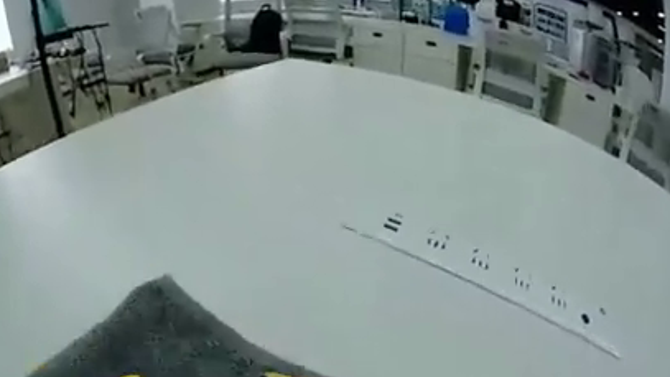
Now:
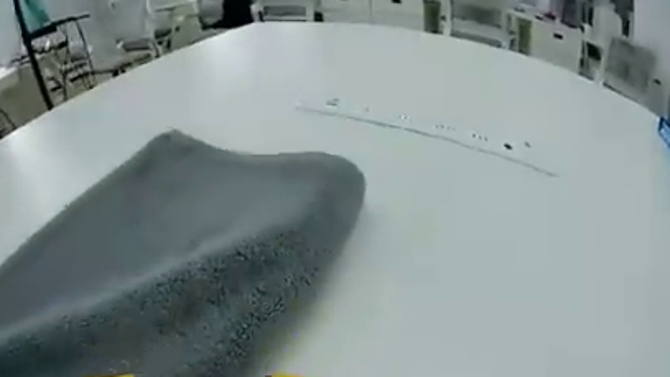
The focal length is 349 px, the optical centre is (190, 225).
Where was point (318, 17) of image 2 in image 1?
[348, 53]
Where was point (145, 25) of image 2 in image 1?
[169, 39]
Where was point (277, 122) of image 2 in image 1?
[315, 256]
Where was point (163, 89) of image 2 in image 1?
[170, 150]
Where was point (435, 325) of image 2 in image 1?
out of view
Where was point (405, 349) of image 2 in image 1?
out of view
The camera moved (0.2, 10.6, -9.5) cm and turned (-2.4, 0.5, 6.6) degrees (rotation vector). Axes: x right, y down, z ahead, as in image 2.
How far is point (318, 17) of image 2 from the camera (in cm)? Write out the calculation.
In image 1: (348, 53)
Lens distortion: too large to triangulate
Estimated depth ≈ 225.7 cm
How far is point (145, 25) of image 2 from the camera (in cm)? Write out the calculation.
In image 1: (169, 39)
Lens distortion: too large to triangulate
Estimated depth ≈ 290.6 cm
